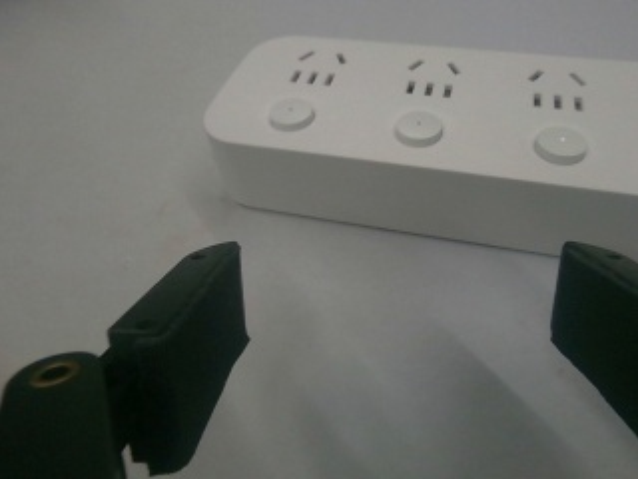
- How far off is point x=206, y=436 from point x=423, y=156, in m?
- 0.096 m
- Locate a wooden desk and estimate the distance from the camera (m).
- I can't see the wooden desk here.
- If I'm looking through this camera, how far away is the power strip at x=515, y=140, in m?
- 0.124 m
